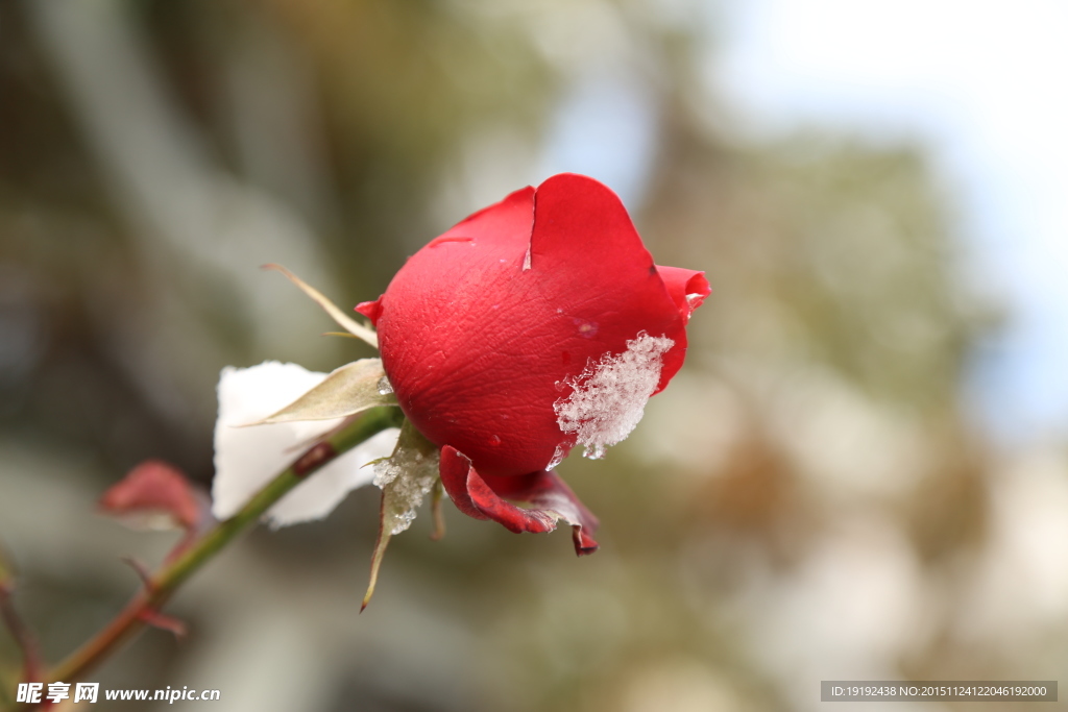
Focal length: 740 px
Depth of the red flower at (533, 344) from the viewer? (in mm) 95 millimetres
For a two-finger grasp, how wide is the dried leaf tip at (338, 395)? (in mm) 7 millimetres
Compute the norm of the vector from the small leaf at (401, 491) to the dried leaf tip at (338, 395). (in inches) 0.8 inches
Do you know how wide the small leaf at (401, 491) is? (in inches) 0.3 inches
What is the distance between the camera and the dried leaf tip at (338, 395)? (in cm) 11.0 centimetres
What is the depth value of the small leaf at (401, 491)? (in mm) 101 millimetres
